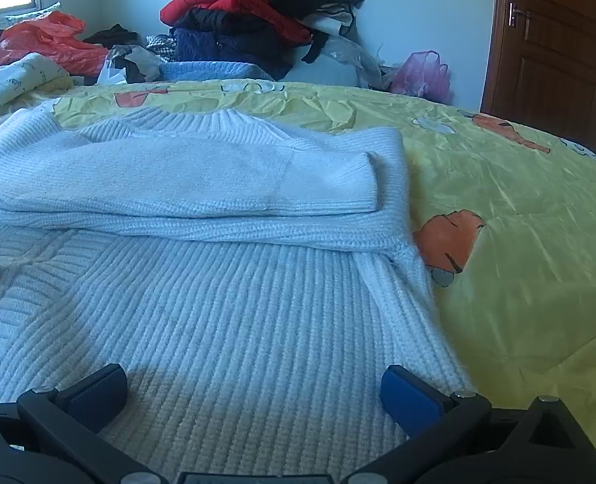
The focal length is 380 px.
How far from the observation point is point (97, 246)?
20.5 cm

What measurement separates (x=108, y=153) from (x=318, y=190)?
7.18 inches

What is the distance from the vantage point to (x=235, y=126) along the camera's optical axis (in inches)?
15.12

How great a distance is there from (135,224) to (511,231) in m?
0.253

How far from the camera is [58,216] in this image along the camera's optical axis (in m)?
0.215

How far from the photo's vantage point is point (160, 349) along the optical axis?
0.146 m

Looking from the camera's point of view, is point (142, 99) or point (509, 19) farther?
point (509, 19)

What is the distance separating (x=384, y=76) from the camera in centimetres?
184.3

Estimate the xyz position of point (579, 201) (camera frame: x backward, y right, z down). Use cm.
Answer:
(-32.8, 30.1, -5.0)

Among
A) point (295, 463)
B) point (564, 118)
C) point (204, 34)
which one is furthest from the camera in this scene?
point (564, 118)

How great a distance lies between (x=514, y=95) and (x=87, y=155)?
2.265 metres

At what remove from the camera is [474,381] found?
146mm

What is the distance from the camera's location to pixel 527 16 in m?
1.600

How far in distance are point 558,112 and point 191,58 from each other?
2.023m

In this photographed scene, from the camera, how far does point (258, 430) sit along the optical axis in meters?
0.119

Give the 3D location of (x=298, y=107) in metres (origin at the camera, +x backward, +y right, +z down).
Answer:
(-0.480, 0.003, -0.175)

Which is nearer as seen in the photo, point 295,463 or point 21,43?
point 295,463

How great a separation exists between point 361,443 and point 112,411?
0.086 meters

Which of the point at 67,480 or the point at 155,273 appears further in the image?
the point at 155,273

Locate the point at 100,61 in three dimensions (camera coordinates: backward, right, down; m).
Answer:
(-0.795, -0.472, -0.465)

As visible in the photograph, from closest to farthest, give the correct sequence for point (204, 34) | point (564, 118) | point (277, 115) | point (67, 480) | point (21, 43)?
point (67, 480)
point (277, 115)
point (21, 43)
point (204, 34)
point (564, 118)

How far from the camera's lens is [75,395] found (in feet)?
0.280

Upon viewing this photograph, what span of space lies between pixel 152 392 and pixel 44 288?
88mm
